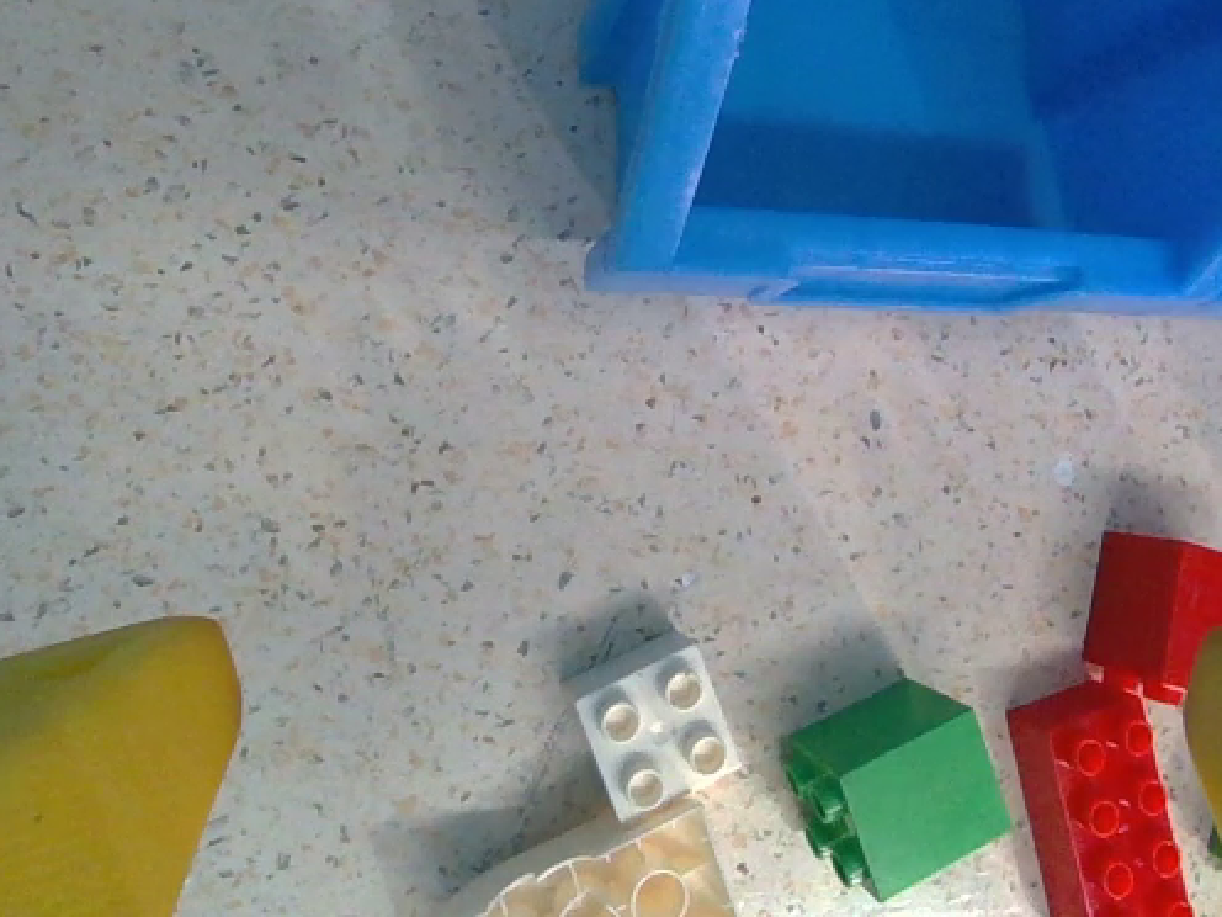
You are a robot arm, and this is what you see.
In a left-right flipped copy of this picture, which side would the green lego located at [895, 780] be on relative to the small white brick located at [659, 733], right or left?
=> left
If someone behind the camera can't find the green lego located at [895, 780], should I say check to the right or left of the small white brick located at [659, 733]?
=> right
